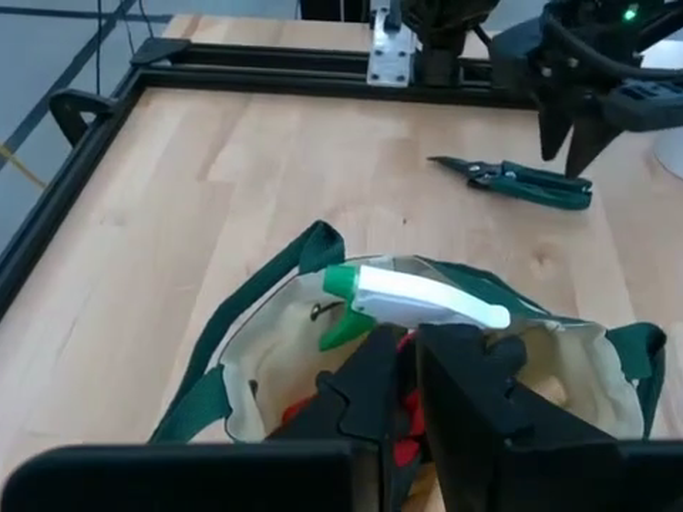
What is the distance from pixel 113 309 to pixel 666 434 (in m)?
0.449

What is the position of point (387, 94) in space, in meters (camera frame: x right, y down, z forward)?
(0.057, -0.196, 0.559)

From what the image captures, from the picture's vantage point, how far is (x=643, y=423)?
208 millimetres

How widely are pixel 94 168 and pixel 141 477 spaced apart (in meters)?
0.542

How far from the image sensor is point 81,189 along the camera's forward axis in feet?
1.594

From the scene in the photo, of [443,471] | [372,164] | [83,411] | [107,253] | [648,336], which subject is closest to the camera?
[443,471]

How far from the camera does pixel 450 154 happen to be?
19.92 inches

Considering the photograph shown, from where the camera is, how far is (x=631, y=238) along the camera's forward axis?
42.9 centimetres

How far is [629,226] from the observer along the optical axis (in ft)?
1.435

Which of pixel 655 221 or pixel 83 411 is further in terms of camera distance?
pixel 655 221

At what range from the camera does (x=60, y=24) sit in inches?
94.70

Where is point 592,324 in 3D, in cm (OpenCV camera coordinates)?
(12.8, 3.5, 22.8)

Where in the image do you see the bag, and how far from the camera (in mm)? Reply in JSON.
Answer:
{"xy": [567, 352], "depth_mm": 234}

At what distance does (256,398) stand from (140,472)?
8.52 inches

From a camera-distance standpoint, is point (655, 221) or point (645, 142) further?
point (645, 142)

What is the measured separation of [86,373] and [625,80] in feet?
1.494

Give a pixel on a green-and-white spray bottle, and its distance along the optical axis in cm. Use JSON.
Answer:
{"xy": [420, 300], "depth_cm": 21.5}

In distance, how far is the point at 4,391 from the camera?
361mm

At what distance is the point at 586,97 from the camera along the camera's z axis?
1.106 feet
